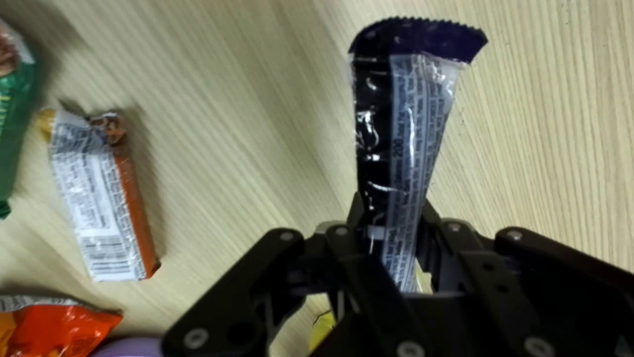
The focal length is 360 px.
From the image, estimate how long the orange snack bag at pixel (91, 161) really is. Answer: 11.2 cm.
